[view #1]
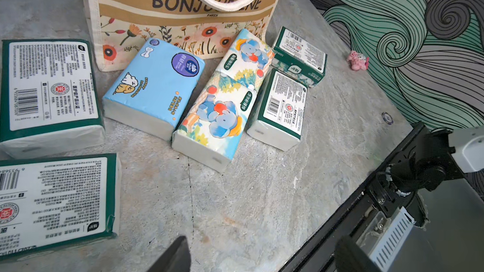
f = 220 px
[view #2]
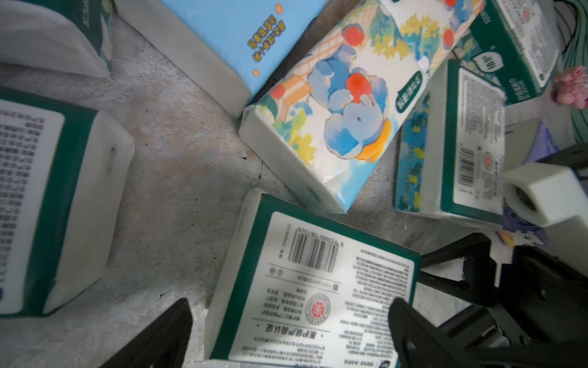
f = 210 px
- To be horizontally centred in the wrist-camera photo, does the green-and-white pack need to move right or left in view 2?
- Right.
